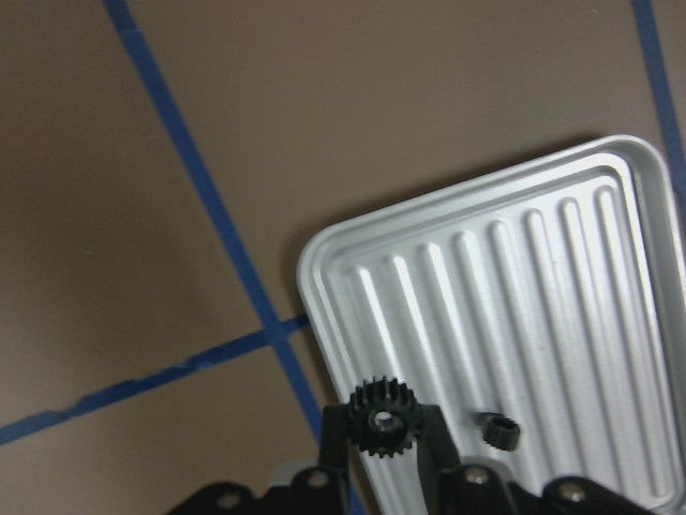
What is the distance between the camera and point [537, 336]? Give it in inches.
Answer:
Approximately 11.4 in.
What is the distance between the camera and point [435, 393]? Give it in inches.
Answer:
Approximately 11.5 in.
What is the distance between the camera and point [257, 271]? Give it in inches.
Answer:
Approximately 10.6 in.
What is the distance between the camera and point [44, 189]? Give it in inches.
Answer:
Approximately 9.8 in.
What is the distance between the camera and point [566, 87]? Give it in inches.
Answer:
Approximately 10.2 in.
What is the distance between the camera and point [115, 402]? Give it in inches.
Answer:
Approximately 10.9 in.
